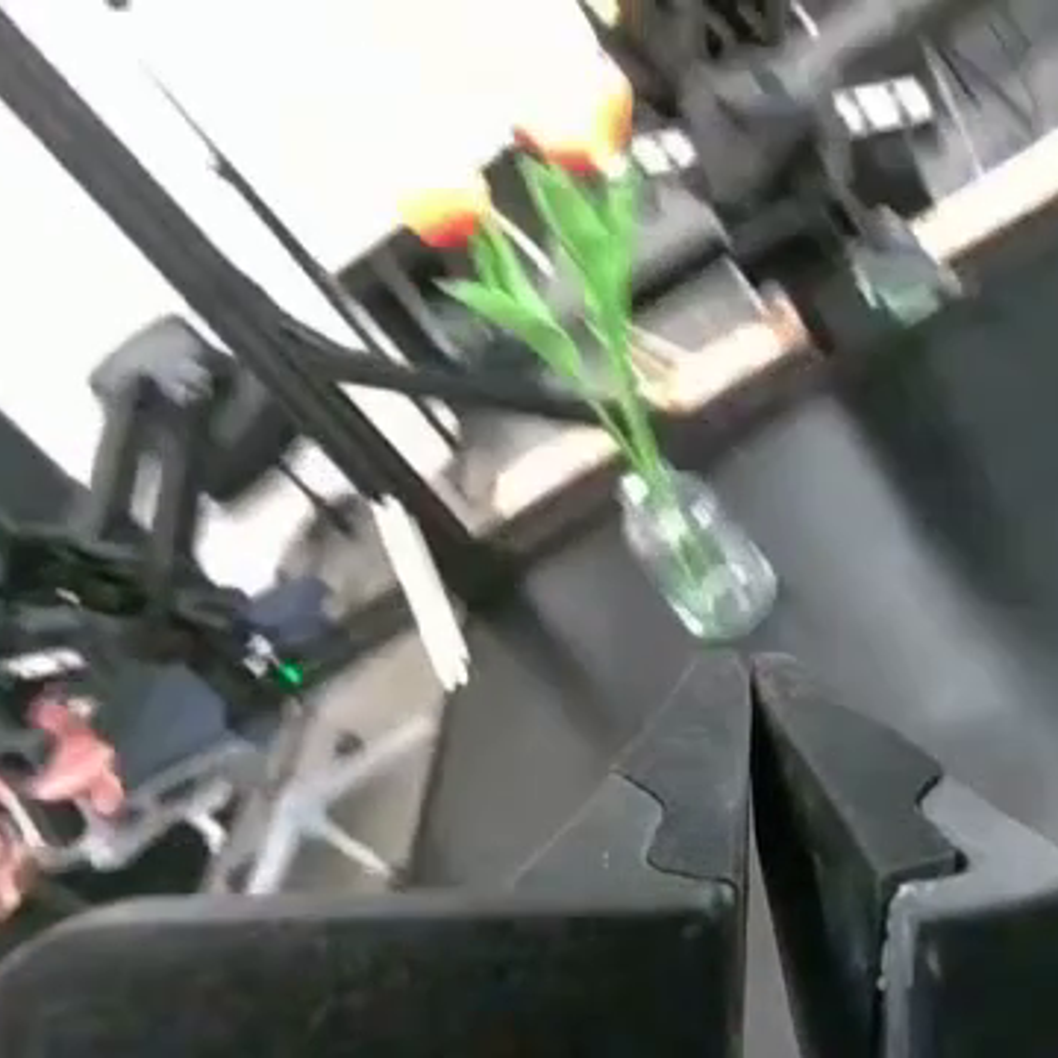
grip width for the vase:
58 millimetres.
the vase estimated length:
110 millimetres.
